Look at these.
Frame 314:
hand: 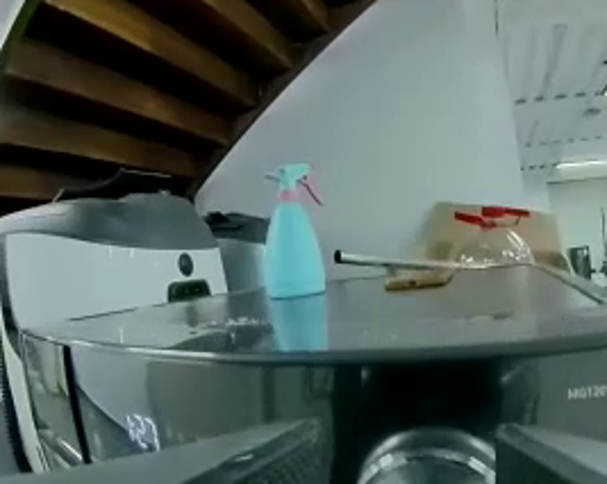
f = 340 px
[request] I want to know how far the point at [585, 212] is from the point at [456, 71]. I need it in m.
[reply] 4.57 metres
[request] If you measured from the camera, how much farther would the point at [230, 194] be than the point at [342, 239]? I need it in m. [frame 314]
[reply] 0.29 metres
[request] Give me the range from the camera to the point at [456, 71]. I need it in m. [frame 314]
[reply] 1.55 metres
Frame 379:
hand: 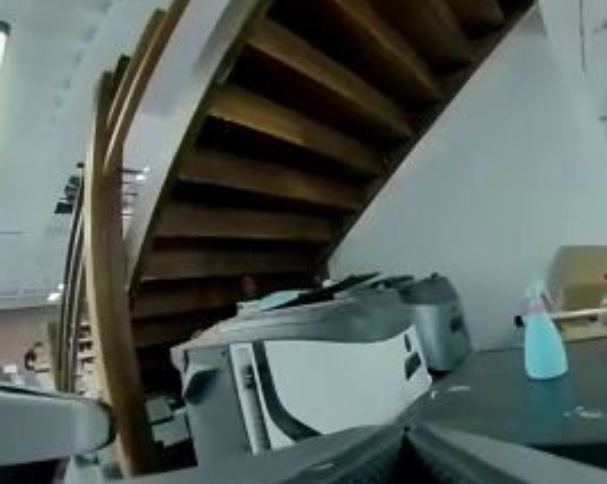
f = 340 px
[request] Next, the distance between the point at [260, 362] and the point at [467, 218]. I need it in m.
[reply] 1.44 metres
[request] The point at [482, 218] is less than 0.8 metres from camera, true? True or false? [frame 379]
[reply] False
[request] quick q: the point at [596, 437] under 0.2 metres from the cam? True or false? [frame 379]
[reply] False
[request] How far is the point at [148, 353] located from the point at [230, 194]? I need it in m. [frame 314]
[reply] 1.92 metres
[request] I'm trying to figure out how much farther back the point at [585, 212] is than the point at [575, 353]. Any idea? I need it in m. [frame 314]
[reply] 4.10 metres
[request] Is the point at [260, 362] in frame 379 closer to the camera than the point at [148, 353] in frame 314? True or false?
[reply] False
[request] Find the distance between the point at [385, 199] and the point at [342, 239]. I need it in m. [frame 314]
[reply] 0.31 metres
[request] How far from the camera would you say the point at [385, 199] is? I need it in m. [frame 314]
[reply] 1.67 metres
